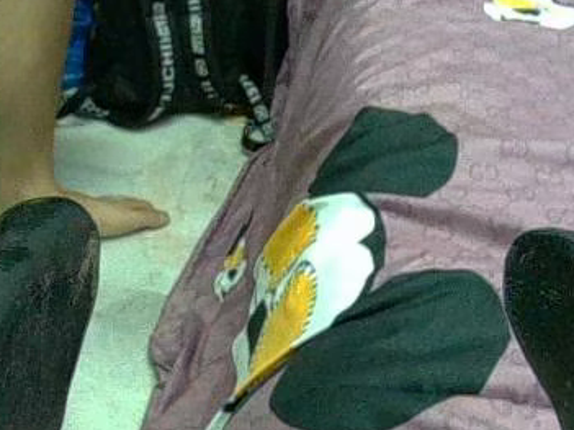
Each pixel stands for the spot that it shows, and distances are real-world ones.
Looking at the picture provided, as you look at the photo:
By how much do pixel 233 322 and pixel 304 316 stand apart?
42.8 cm

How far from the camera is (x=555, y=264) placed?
92 mm

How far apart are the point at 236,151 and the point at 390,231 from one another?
30.87 inches

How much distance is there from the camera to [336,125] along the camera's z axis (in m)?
0.449

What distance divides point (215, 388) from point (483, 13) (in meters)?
0.435

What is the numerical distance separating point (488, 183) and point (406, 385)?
0.146m

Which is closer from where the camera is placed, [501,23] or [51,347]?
[51,347]

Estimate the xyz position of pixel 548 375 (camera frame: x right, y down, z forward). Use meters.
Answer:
(0.037, 0.023, 0.094)

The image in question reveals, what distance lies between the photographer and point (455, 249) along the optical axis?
30.9cm

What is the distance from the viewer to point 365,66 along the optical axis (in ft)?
1.599

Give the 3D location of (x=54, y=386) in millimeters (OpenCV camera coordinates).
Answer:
(-30, 22, 85)

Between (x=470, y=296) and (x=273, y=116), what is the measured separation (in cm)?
88.2

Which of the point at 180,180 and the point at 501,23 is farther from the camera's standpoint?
the point at 180,180

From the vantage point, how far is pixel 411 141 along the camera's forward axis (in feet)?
1.264

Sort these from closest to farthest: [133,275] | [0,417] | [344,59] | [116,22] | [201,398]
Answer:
1. [0,417]
2. [344,59]
3. [201,398]
4. [133,275]
5. [116,22]

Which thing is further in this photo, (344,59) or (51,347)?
(344,59)

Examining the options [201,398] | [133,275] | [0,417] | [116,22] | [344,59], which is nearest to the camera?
[0,417]

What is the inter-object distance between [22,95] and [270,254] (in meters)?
0.479

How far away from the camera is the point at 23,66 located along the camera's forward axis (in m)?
0.734

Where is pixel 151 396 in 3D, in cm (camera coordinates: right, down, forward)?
(-15.2, 20.2, 73.2)

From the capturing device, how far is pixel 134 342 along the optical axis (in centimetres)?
79.4

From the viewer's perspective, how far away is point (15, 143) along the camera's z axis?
78.5 centimetres

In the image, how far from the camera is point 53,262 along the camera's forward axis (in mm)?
80
